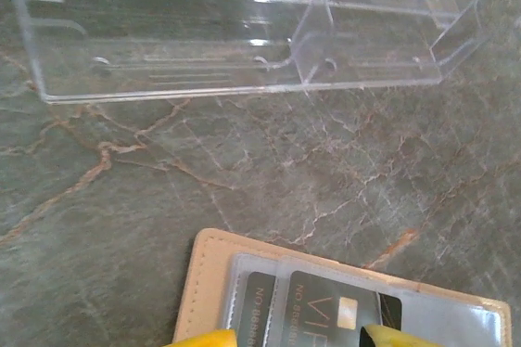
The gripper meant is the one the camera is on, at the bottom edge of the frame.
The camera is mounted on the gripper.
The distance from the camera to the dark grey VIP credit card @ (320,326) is 13.2 cm.
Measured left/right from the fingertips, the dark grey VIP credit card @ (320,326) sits 0.9 cm right.
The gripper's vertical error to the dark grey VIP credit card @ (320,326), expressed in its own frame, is 2.3 cm down.
